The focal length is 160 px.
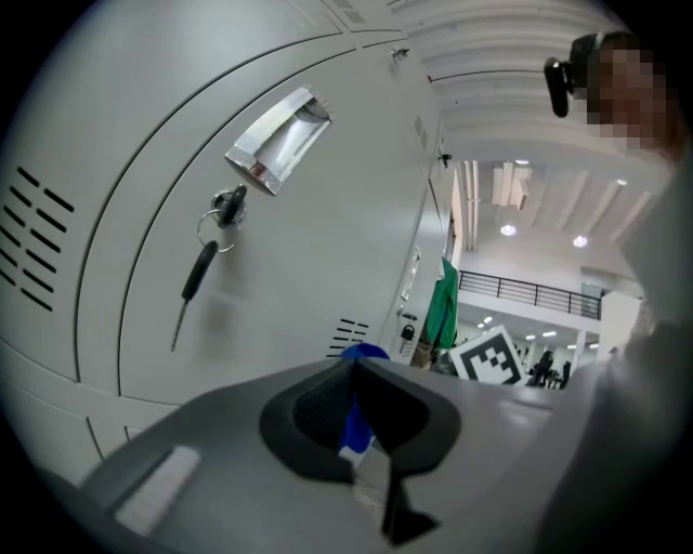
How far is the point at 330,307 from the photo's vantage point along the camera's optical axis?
16.3 centimetres

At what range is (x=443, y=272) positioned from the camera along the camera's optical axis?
3.674 feet

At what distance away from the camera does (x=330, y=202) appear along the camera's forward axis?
0.14 meters

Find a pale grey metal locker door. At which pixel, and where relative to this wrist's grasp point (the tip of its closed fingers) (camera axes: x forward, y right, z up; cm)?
(326, 207), offset (2.7, -2.7, 11.5)

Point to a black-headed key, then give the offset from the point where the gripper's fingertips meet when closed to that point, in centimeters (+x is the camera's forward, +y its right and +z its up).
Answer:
[197,274], offset (-5.9, -6.7, 5.5)

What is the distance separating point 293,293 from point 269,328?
0.03 m

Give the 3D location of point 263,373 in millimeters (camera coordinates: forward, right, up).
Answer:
(117, -71, -81)

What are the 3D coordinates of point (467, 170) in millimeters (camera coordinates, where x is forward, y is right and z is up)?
(2784, 2675, 2405)

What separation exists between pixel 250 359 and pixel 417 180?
0.37 metres

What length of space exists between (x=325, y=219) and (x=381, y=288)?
135mm

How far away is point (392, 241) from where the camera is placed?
23.4 cm

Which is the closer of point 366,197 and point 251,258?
point 251,258

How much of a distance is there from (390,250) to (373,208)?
72 mm

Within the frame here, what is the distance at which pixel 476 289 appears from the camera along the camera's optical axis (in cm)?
455.0

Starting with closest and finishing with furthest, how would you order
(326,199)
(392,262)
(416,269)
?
(326,199) → (392,262) → (416,269)

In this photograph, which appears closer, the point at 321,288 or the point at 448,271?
the point at 321,288

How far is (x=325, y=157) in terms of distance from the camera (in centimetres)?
12.4

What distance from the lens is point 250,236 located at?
9.6 cm

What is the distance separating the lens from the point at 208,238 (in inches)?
3.03
